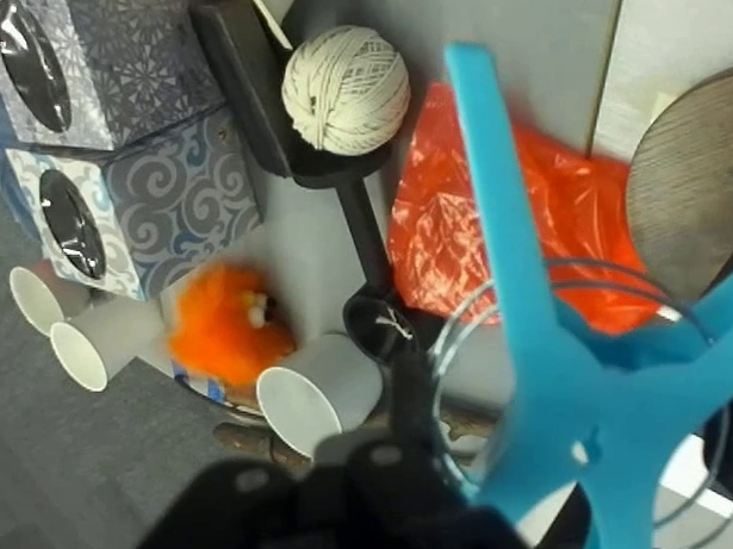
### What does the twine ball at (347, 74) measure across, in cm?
7.9 cm

